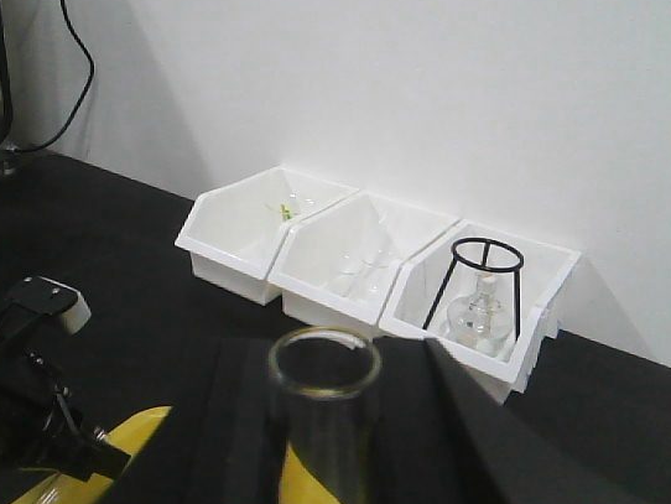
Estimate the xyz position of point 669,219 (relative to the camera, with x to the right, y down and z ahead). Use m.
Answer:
(0.378, -0.037, 0.709)

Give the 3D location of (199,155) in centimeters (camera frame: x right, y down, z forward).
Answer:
(-24.0, -17.1, 106.7)

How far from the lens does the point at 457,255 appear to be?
0.696 m

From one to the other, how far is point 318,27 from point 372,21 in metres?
0.086

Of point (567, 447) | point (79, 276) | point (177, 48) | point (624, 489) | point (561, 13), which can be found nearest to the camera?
point (624, 489)

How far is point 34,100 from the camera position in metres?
1.254

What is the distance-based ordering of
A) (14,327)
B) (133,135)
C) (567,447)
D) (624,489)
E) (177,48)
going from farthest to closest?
(133,135) → (177,48) → (567,447) → (624,489) → (14,327)

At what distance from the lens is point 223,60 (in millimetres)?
969

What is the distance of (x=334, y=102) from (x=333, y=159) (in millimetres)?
87

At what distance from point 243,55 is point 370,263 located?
0.384 m

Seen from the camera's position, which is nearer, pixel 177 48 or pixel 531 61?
pixel 531 61

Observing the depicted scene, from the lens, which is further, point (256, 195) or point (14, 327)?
point (256, 195)

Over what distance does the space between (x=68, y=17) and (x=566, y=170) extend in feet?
3.051

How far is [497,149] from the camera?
0.785m

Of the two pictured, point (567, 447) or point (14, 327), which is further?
point (567, 447)

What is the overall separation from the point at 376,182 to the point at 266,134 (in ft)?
0.683

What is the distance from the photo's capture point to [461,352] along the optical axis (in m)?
0.639

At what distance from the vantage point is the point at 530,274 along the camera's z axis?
30.90 inches

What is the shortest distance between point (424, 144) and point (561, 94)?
187 millimetres

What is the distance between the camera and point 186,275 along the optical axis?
33.92 inches

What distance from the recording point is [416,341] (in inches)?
4.69

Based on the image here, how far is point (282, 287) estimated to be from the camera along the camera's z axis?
0.747 meters

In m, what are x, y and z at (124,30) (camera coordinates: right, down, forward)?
(-0.375, -0.394, 1.062)
